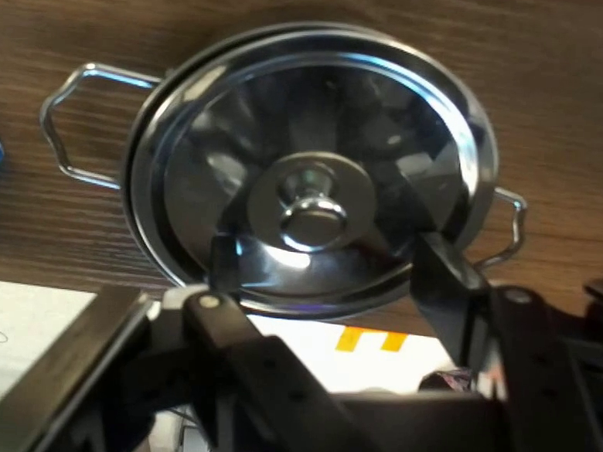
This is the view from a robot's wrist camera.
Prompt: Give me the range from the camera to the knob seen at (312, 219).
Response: 172 mm

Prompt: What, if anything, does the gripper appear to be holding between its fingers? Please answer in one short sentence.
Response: The gripper does not appear to be holding anything between its fingers.

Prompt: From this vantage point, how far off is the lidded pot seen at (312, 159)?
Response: 165 mm

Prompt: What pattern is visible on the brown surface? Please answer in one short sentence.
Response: The brown surface has a streaked wood-grain pattern.

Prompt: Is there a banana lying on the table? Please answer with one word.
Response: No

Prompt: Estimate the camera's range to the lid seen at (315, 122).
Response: 160 mm

